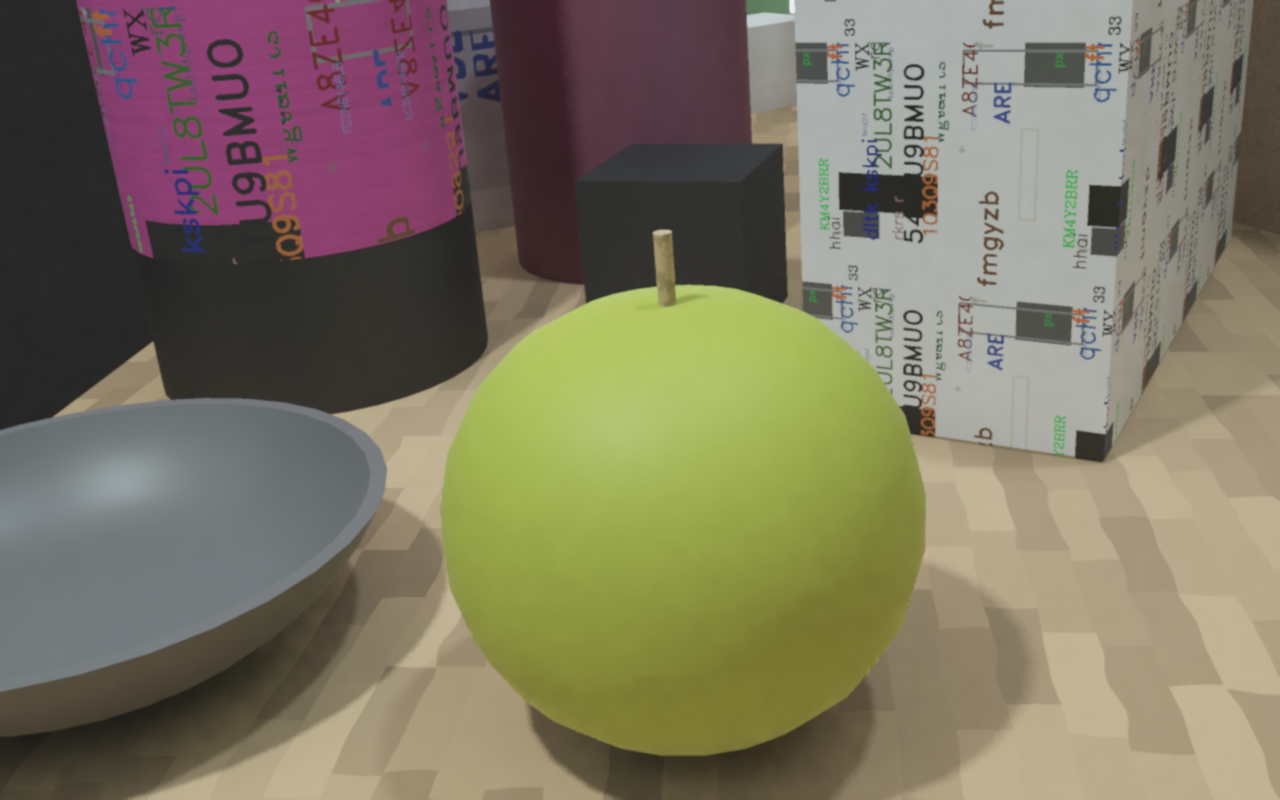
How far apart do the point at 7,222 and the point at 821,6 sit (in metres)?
0.575

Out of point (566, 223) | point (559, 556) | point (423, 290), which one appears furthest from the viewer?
point (566, 223)

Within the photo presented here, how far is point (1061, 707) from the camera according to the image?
19.9 cm

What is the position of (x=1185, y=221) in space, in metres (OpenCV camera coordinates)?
(0.132, -0.043, 0.325)

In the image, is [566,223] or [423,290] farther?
[566,223]

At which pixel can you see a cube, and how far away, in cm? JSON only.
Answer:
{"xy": [700, 210], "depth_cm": 33.9}

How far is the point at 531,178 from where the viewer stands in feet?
1.352

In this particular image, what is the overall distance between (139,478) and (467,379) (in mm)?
95

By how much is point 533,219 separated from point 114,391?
134 mm

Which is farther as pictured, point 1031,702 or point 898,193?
point 898,193

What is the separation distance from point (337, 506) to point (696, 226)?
5.26 inches

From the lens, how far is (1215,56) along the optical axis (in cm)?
33.2

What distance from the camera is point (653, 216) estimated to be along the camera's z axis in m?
0.344

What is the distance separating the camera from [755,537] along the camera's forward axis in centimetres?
16.2

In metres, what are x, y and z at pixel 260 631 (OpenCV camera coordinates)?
(-0.058, 0.035, 0.203)

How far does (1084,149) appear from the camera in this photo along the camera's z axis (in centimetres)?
25.2

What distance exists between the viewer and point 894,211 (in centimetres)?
27.6

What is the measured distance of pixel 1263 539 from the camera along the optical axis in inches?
9.46
